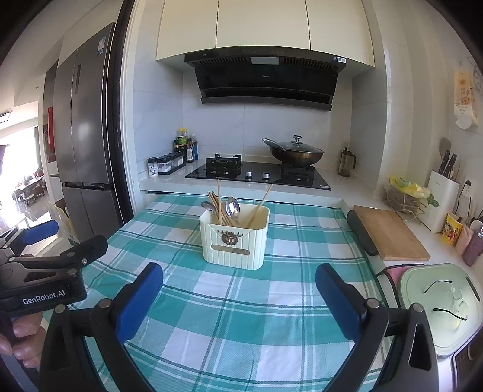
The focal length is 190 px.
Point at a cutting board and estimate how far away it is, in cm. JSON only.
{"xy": [393, 238], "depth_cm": 41.3}
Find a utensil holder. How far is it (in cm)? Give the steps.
Pixel: (230, 247)
Edges: (200, 231), (266, 239)
Size in pixels = sqrt((266 - 200)^2 + (239 - 231)^2) = 66 px
Real size ≈ 15.5 cm
Distance from the camera = focal length * real size / size in pixels = 190 * 15.5 / 66 = 44.6 cm
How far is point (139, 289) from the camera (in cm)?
8.5
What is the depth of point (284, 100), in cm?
101.1
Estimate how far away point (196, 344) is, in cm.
26.7
